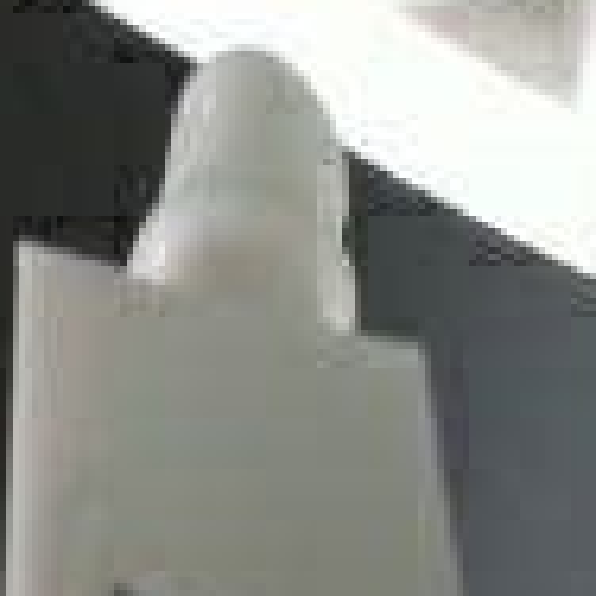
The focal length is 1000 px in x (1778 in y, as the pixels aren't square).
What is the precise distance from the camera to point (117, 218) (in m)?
0.26

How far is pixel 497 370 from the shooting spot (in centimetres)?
27.5

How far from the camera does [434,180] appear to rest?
221 millimetres

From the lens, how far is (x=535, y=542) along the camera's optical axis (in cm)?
29.7

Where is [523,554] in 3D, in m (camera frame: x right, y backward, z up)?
(0.065, -0.299, -0.042)

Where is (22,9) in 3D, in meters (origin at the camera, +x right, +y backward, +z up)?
(-0.067, -0.241, 0.040)

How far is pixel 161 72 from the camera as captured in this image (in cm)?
24.6

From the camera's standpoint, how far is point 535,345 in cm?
27.2

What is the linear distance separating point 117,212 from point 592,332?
0.12 m

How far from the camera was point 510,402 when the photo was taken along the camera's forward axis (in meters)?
0.28

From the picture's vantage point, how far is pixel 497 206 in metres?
0.22

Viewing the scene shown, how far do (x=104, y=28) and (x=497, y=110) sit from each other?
0.305ft

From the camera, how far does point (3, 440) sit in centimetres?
29.3

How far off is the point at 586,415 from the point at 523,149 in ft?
0.25

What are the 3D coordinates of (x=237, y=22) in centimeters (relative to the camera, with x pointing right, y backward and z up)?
(-1.2, -20.8, 3.2)
